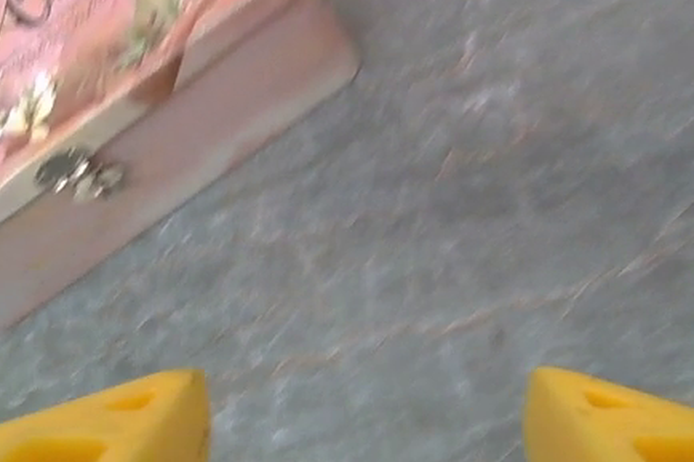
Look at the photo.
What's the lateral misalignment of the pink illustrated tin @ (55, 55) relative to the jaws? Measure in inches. Left: 5.0 in.
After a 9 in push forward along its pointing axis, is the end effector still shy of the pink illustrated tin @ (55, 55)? No.
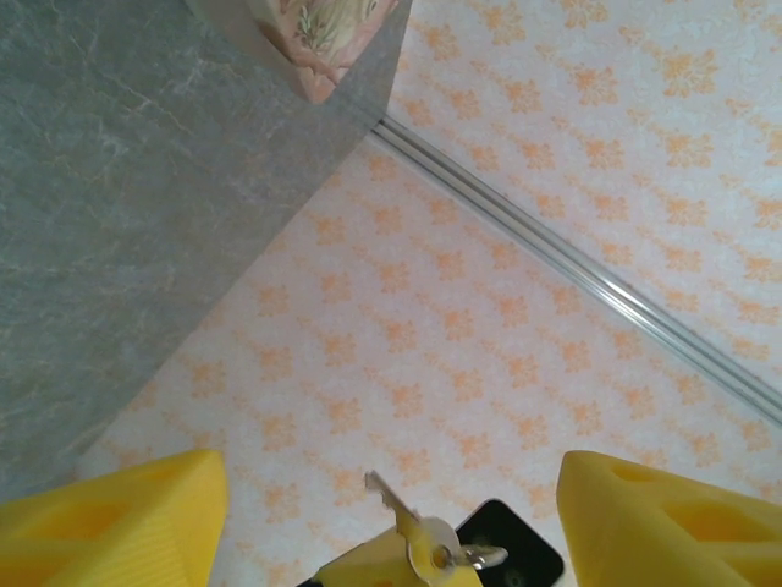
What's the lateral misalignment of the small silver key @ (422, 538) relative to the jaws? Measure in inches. Right: 0.3 in.
